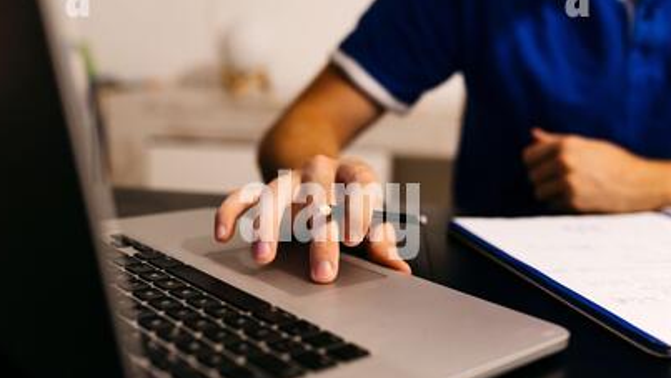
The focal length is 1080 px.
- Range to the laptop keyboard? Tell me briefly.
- That's 729mm.
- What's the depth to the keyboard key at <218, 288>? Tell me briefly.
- Estimated at 819mm.
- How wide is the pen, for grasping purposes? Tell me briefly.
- 9mm wide.
